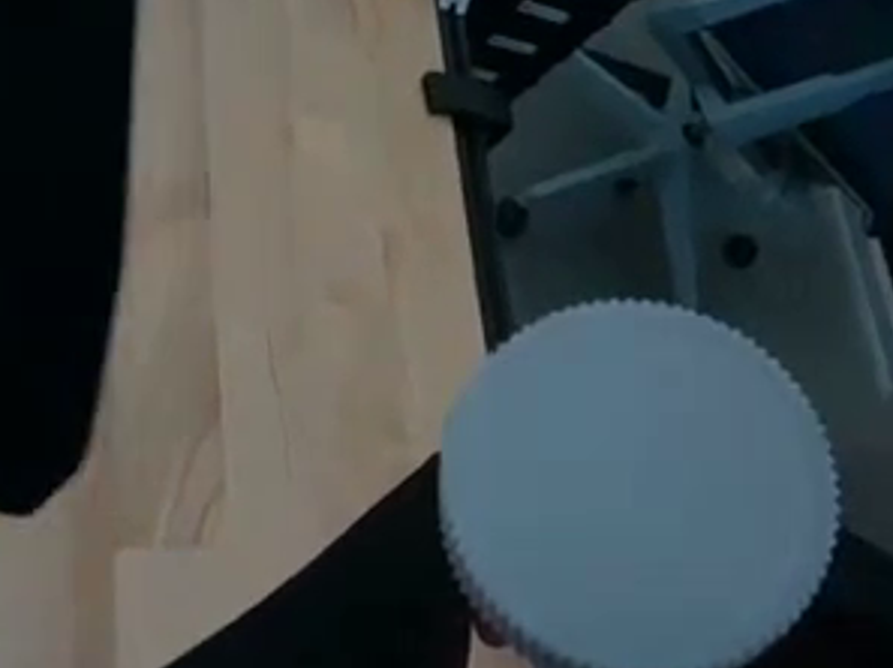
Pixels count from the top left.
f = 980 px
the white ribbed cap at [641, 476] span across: 0.029 m
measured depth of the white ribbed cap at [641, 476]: 0.071 m
